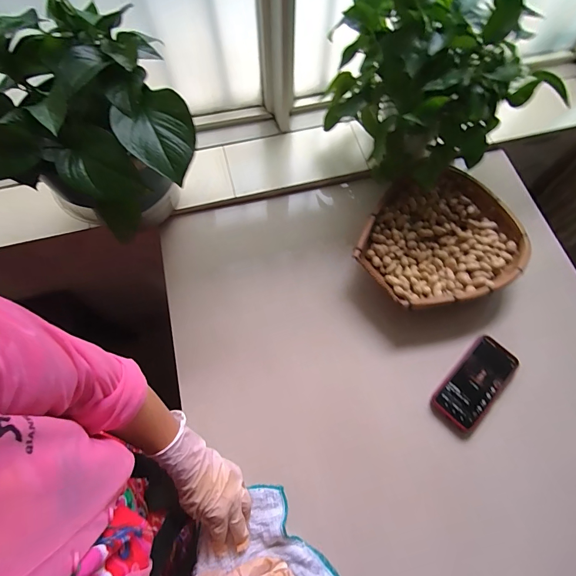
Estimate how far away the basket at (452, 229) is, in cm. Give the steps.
Opposite edges: (390, 187), (494, 291)
Actual size parallel to the image plane ≈ 27.8 cm
Apparent size = √((494 - 390)² + (291 - 187)²) = 147 px
Focal length ≈ 340 px
Distance from the camera = focal length × actual size / apparent size = 340 × 27.8 / 147 = 64.3 cm
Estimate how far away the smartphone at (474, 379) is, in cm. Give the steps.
Opposite edges: (504, 348), (445, 420)
Actual size parallel to the image plane ≈ 16.1 cm
Apparent size = √((504 - 445)² + (420 - 348)²) = 93 px
Distance from the camera = focal length × actual size / apparent size = 340 × 16.1 / 93 = 58.9 cm
